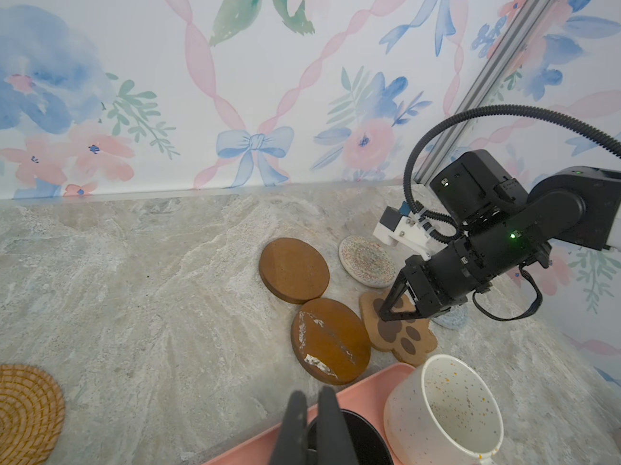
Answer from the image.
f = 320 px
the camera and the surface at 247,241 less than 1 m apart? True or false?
true
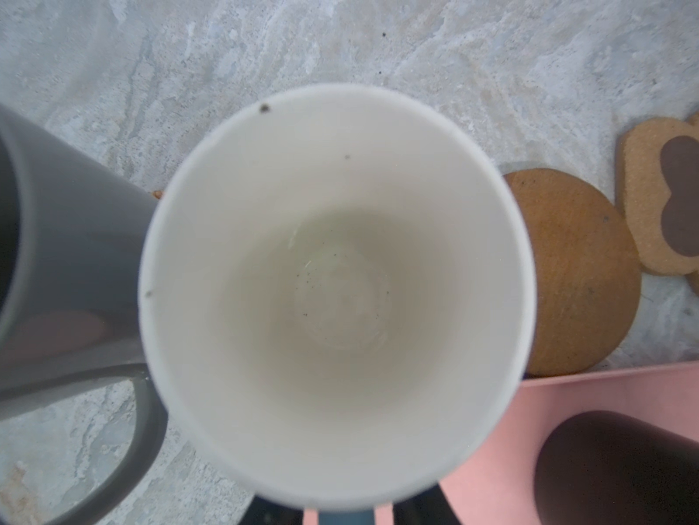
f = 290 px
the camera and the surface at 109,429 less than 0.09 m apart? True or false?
false
